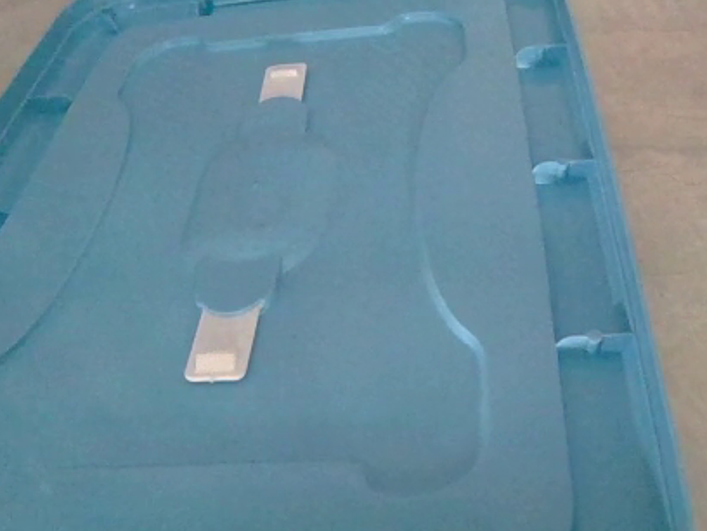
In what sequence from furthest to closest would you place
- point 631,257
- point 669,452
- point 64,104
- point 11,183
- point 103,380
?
point 64,104 > point 11,183 > point 103,380 > point 631,257 > point 669,452

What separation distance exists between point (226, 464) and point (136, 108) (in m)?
0.189

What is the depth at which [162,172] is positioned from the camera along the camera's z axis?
0.277m

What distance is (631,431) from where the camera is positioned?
0.164 meters

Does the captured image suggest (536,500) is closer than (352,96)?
Yes

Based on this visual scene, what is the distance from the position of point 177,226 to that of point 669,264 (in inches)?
6.68

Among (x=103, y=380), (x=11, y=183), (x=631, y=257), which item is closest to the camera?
(x=631, y=257)

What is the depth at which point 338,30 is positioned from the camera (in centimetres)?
32.6

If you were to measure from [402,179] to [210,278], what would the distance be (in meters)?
0.076

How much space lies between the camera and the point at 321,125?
0.919 ft

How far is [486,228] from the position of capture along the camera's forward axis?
0.736 ft

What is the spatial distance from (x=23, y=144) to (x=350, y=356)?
19.4cm

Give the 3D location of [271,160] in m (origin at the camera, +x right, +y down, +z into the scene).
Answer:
(-0.031, -0.040, 0.269)

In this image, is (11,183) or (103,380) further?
(11,183)

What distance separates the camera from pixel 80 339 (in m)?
0.224

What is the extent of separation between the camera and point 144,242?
0.822 ft

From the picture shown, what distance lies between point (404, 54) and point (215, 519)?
21.5cm

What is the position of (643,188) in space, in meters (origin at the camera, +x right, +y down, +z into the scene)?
(0.101, -0.027, 0.233)

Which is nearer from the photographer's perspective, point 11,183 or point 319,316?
point 319,316

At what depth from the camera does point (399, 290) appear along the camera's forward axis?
21.3 centimetres

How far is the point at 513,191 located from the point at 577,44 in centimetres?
7.4

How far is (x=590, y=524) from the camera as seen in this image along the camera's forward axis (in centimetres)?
15.3

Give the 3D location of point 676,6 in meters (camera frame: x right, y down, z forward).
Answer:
(0.147, -0.118, 0.308)
